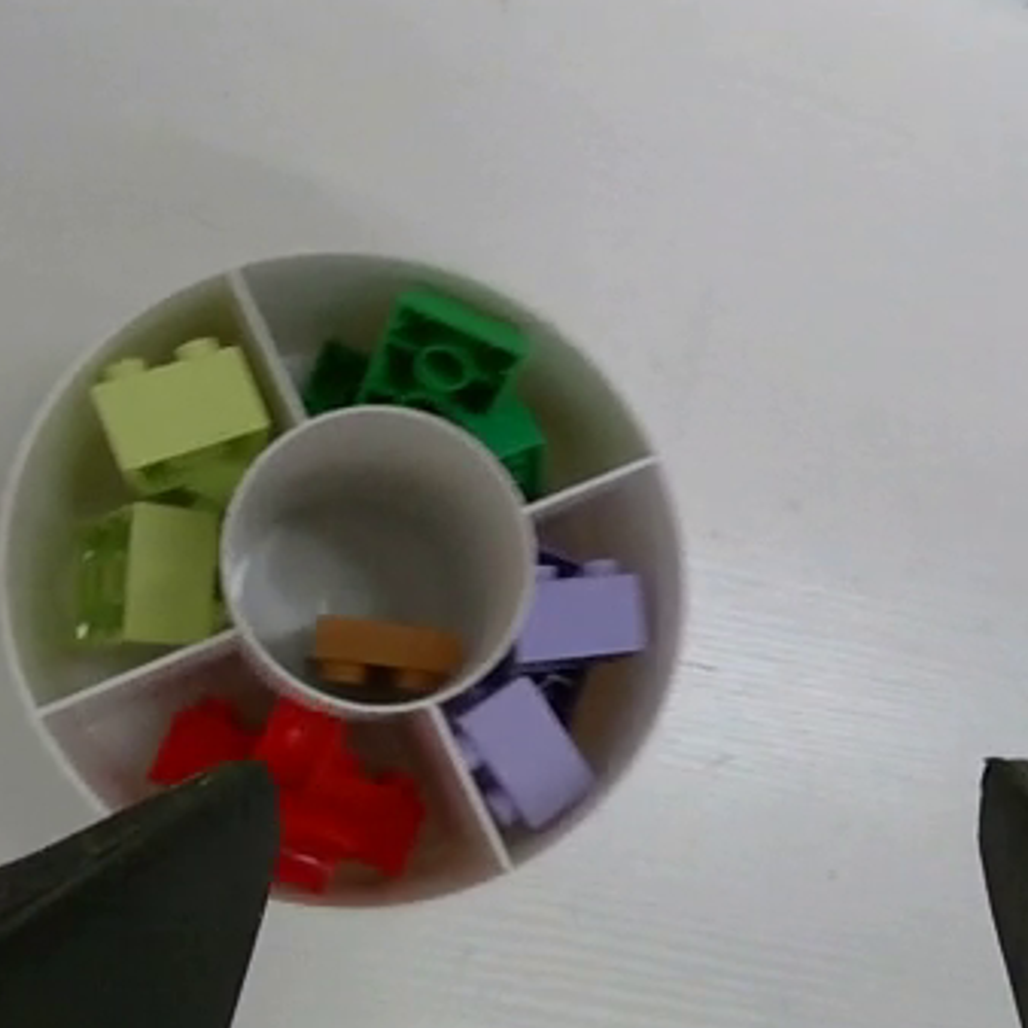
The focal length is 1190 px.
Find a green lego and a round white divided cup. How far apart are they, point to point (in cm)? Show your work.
Green lego: at (147, 561), depth: about 26.7 cm
Round white divided cup: at (375, 509), depth: about 28.1 cm
Offset in the image plane: about 5.0 cm
Depth offset = 28.1 - 26.7 = 1.4 cm
Straight-line distance = sqrt(offset in the image plane^2 + depth offset^2) = sqrt(5.0^2 + 1.4^2) = 5.2 cm
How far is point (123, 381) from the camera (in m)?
0.251
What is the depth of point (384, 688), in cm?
27.0
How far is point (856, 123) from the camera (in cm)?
42.1
